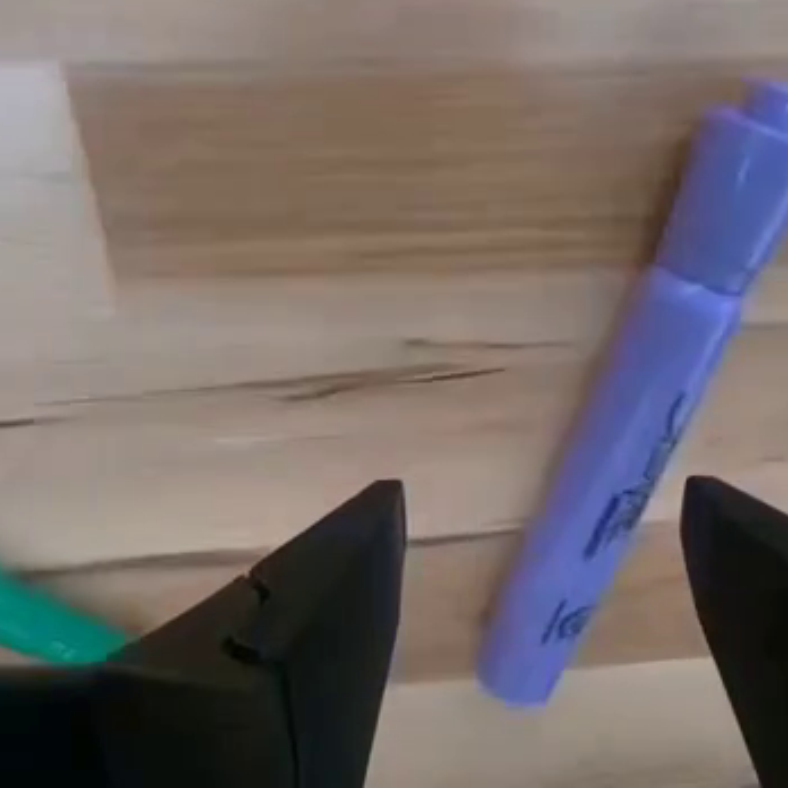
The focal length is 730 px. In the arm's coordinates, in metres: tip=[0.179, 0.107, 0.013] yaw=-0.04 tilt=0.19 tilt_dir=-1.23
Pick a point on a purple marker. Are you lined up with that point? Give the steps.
Purple marker: at (653, 404)
Spot straight below the gripper: (528, 396)
Gap right in the image ≈ 0.021 m
Gap up in the image ≈ 0.004 m
Image right, in the arm's axes = (cos(yaw), sin(yaw)) = (cos(-0.04), sin(-0.04)) = (0.999, -0.040)
Image up, in the arm's axes = (-sin(yaw), cos(yaw)) = (0.040, 0.999)
Move = gap right * image right + gap up * image up = 0.021 * (0.999, -0.040) + 0.004 * (0.040, 0.999) = (0.021, 0.003) m
Target = tip + move = (0.179, 0.107) + (0.021, 0.003) = (0.200, 0.110) m
Distance to move = sqrt(0.021^2 + 0.003^2) = 0.021 m
Lined up (within 0.02 m)? 0.021 >= 0.02, so no
